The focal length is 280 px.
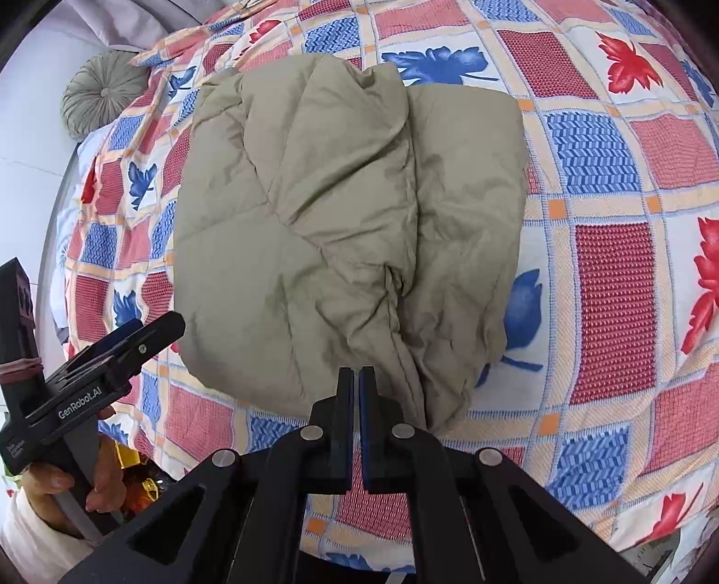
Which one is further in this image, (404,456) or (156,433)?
(156,433)

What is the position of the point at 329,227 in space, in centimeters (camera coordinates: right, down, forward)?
(-1.7, -3.8, 16.5)

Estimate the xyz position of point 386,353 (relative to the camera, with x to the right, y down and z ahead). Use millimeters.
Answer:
(13, 30, 135)

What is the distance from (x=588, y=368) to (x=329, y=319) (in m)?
0.206

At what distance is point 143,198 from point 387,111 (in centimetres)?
55.0

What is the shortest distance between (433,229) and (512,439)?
172mm

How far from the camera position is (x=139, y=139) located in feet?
1.456

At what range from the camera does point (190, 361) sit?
189 millimetres

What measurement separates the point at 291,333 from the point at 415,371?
0.070 metres

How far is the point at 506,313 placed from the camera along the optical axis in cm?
20.5

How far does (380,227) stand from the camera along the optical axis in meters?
0.159

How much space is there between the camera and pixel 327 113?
0.517 ft

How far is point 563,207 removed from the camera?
196mm

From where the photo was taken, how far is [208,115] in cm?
21.4

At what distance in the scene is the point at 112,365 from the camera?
103 mm

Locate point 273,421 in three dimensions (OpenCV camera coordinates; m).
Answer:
(-0.089, 0.132, 0.262)

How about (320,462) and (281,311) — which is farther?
(281,311)

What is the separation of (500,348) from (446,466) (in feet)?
0.462

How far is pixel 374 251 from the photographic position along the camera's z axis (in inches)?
6.13

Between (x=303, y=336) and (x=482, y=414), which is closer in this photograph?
(x=303, y=336)

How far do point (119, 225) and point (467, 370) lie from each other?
698 mm

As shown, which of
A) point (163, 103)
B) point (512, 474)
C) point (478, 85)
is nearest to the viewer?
point (512, 474)

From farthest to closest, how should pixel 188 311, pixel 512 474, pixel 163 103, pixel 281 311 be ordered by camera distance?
pixel 163 103 → pixel 188 311 → pixel 281 311 → pixel 512 474
